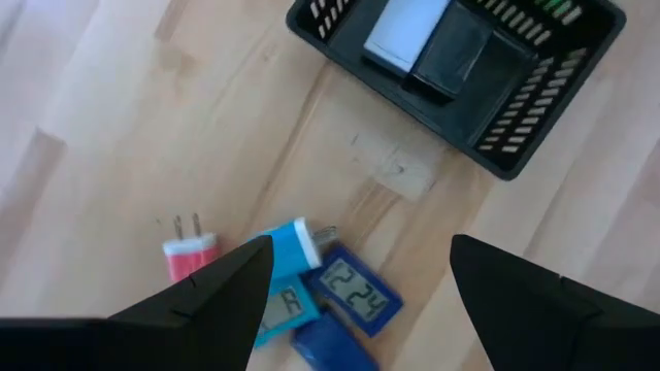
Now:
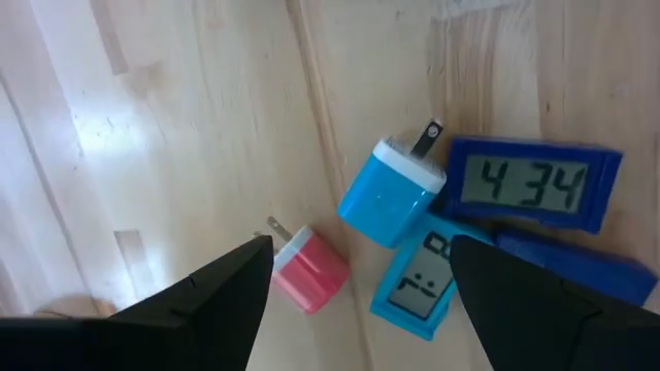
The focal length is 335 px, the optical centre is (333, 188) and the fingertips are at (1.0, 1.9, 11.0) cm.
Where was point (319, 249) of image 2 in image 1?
[212, 255]
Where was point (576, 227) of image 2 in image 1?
[364, 330]
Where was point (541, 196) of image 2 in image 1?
[358, 303]
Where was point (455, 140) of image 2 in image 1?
[338, 245]
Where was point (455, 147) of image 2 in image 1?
[335, 249]
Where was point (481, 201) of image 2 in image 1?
[327, 287]
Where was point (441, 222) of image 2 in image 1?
[301, 286]
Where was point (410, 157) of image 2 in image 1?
[311, 240]
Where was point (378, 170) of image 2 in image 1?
[291, 235]
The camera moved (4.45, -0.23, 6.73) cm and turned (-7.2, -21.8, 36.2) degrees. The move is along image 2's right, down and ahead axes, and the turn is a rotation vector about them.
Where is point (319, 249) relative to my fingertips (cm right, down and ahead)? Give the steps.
Same point in image 1: (212, 255)
Lens distortion: small
Without the rotation = (212, 255) rotated by (7.2, 21.8, -36.2) degrees = (384, 229)
Disparity in x = 384 − 319 = 65 px
Pixels from centre = 384 − 333 = 51 px
Depth = (focal length × move right − pixels from centre × move ahead) ÷ disparity = (335 × 4.45 − 51 × 6.73) ÷ 65 = (1490.75 − 343.23) ÷ 65 = 1147.52 ÷ 65 = 17.7 cm
Right of the camera = (x − centre x) × depth ÷ focal length = (319 − 333) × 17.7 ÷ 335 = -0.7 cm
Down from the camera = (y − centre y) × depth ÷ focal length = (249 − 188) × 17.7 ÷ 335 = 3.2 cm
From the fingertips = (right, down, depth) − fingertips = (-0.7, 3.2, 17.7) − (1.0, 1.9, 11.0) = (-1.7, 1.3, 6.7) cm
Between the fingers? no
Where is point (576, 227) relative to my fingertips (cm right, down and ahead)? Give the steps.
Same point in image 1: (364, 330)
Lens distortion: small
Without the rotation = (364, 330) rotated by (7.2, 21.8, -36.2) degrees = (571, 211)
Disparity in y = 211 − 227 = -16 px
Pixels from centre = 211 − 188 = 23 px
Depth = (focal length × move down − pixels from centre × move ahead) ÷ disparity = (335 × (-0.23) − 23 × 6.73) ÷ (-16) = (-77.05 − 154.79) ÷ (-16) = -231.84 ÷ (-16) = 14.5 cm
Right of the camera ≈ 10.7 cm
Down from the camera ≈ 1.7 cm
From the fingertips = (right, down, depth) − fingertips = (10.7, 1.7, 14.5) − (1.0, 1.9, 11.0) = (9.7, -0.2, 3.5) cm
Between the fingers? no
